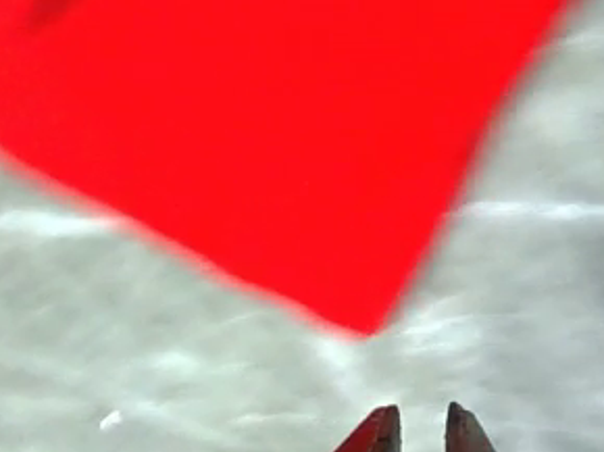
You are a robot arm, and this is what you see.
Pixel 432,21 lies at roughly 17.5 centimetres from the camera.
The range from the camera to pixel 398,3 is 17.5 centimetres.
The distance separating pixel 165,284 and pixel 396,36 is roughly 10.9 centimetres.
